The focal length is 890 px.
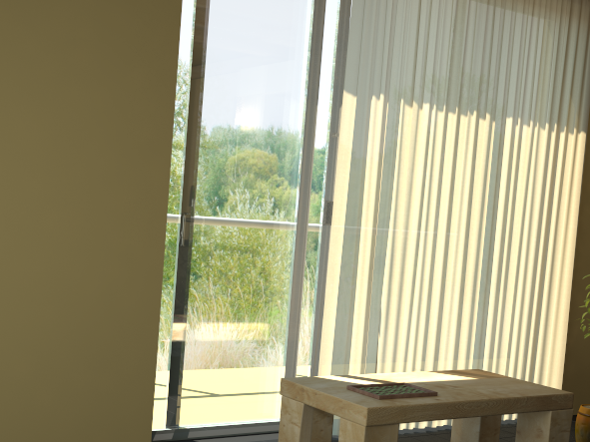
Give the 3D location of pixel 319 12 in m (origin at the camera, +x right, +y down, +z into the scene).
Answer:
(0.11, -0.98, 4.24)

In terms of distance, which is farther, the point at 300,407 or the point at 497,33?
the point at 497,33

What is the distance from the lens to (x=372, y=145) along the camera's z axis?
4212 mm

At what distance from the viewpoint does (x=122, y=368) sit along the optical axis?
11.6 ft

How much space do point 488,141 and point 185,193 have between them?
5.58ft

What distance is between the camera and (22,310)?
3.28 m

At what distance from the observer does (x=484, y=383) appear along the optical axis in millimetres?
3762

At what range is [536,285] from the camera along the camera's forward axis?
16.2 ft

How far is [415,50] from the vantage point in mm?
4329

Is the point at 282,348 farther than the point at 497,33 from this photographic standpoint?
No

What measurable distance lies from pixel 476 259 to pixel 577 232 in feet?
2.81

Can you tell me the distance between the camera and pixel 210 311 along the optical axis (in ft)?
13.0

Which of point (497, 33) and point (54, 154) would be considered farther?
point (497, 33)

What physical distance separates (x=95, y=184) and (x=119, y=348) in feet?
2.21

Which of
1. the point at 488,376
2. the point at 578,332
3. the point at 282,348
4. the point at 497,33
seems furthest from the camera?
the point at 578,332

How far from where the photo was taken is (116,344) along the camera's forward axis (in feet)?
11.6

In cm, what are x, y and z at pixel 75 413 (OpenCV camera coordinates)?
(-87, 76, 343)

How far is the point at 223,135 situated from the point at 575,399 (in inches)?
108

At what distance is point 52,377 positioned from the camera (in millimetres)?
3364

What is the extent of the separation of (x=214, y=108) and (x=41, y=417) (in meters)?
1.53

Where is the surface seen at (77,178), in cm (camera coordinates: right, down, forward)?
(-84, -17, 339)

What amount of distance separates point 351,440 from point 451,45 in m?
2.21

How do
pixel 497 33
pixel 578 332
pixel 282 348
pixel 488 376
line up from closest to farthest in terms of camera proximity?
pixel 488 376 < pixel 282 348 < pixel 497 33 < pixel 578 332
